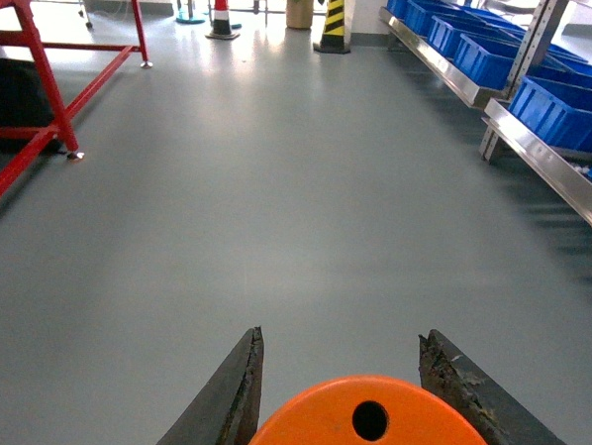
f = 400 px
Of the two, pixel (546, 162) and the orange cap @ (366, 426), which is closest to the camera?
Going with the orange cap @ (366, 426).
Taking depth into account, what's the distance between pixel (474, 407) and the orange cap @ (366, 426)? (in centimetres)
Roughly 2.1 cm.
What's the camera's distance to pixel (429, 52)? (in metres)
Estimated at 2.525 m.
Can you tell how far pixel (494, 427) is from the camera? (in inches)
Looks like 2.5 in.
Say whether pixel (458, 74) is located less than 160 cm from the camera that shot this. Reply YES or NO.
NO
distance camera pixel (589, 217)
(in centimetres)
Approximately 133.5 cm.
